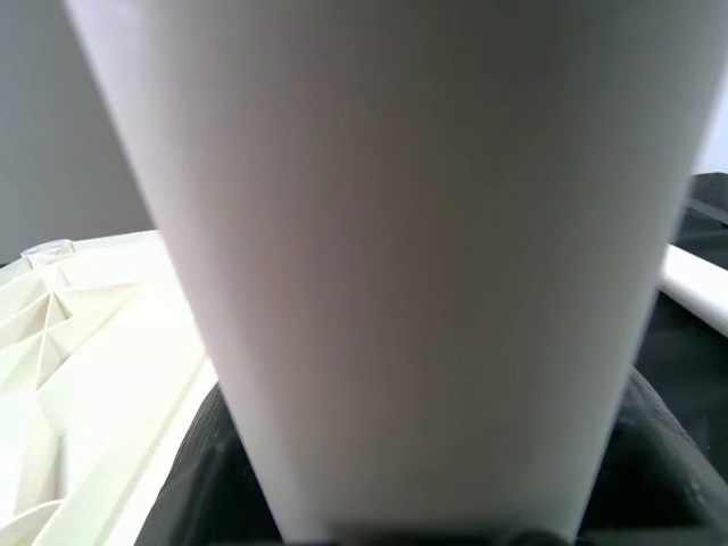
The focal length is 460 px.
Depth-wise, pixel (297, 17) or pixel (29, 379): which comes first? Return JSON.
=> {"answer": "pixel (297, 17)"}
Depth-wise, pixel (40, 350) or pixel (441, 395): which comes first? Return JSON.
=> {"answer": "pixel (441, 395)"}
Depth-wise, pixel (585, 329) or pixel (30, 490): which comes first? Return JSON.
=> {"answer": "pixel (585, 329)"}
